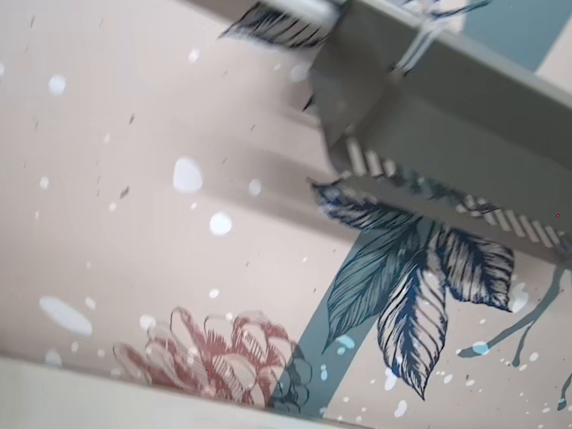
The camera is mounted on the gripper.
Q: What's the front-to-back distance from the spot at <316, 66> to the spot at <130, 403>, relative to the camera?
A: 9.9 cm.
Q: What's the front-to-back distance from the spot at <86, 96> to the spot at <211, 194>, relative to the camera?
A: 7.0 cm.
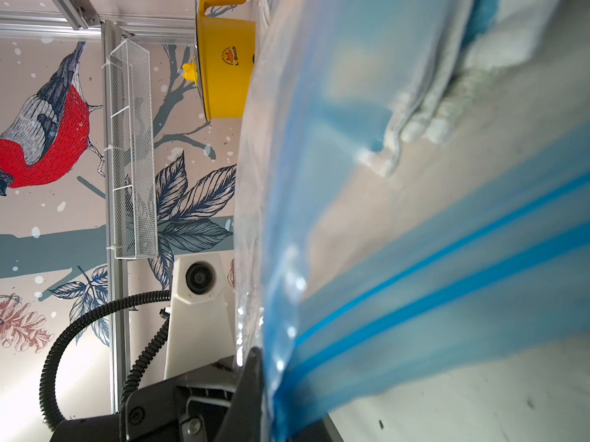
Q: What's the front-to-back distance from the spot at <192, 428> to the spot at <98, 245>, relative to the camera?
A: 43.9 cm.
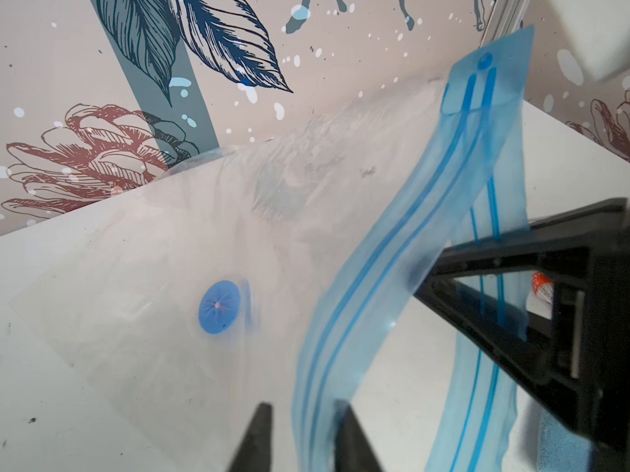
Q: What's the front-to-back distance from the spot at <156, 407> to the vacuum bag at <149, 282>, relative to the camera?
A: 7.7 cm.
